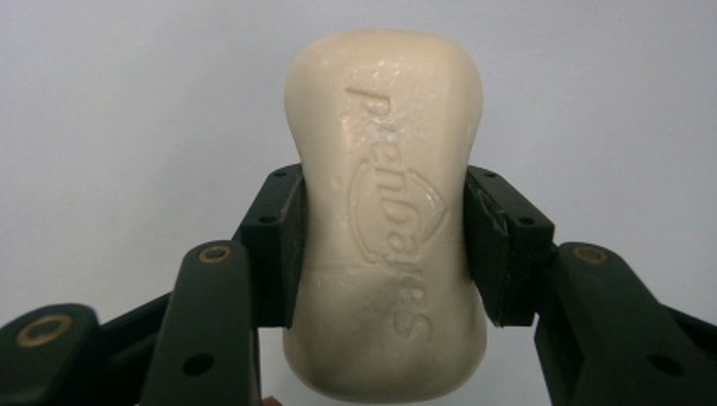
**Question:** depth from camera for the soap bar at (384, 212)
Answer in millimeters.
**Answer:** Roughly 91 millimeters.

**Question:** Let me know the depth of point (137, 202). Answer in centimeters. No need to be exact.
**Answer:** Roughly 19 centimeters.

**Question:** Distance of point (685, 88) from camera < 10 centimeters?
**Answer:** No.

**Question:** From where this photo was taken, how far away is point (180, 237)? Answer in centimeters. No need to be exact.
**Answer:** Roughly 19 centimeters.

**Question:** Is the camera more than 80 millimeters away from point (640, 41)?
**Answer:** Yes.

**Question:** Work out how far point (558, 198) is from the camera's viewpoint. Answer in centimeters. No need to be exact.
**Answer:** Roughly 19 centimeters.

